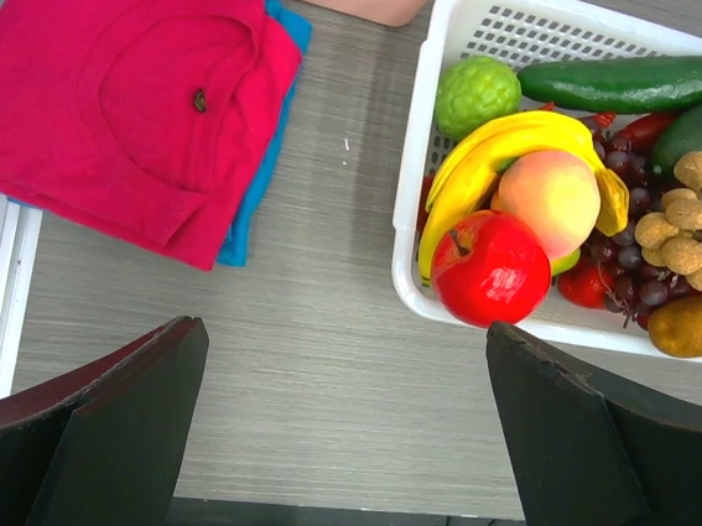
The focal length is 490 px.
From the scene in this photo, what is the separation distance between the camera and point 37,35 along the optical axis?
1.229 ft

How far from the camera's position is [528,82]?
0.420m

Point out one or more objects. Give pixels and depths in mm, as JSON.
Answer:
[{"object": "red round fruit", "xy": [492, 269], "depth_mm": 296}, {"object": "cucumber", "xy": [627, 82], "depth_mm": 396}]

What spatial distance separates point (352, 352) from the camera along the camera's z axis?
0.447 m

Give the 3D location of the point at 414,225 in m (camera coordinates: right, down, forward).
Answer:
(0.046, -0.027, 0.352)

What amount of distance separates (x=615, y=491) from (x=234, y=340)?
382mm

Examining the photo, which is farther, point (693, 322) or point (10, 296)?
point (10, 296)

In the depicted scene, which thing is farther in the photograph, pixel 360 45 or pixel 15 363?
pixel 360 45

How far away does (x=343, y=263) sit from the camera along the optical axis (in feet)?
1.465

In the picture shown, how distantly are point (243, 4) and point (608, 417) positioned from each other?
1.334 feet

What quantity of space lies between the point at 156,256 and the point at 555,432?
1.256ft

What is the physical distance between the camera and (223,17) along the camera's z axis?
39.2 centimetres

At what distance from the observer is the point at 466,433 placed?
1.525ft

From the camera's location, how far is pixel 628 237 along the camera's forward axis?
38.1 cm

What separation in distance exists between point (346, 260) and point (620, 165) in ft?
0.797

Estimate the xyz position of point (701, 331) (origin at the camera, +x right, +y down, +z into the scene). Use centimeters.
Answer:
(25.1, 4.9, 34.1)

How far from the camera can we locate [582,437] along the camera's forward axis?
0.288ft

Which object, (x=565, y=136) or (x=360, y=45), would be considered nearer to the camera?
(x=565, y=136)
